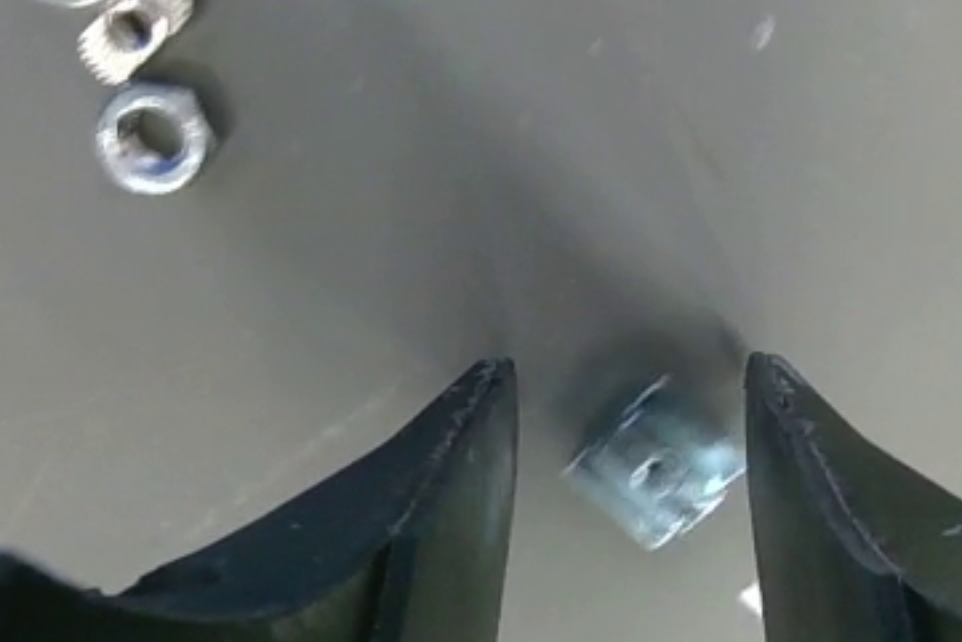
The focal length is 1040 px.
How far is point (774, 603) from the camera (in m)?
0.12
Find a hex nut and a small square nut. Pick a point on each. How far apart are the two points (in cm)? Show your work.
Hex nut: at (147, 163), depth ≈ 13.4 cm
Small square nut: at (147, 11), depth ≈ 12.8 cm
Difference across the image ≈ 1.9 cm
Depth difference = 13.4 - 12.8 = 0.6 cm
Straight-line distance = √(difference across the image² + depth difference²) = √(1.9² + 0.6²) = 2.0 cm
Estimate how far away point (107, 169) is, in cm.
13.7
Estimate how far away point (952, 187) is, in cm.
14.9
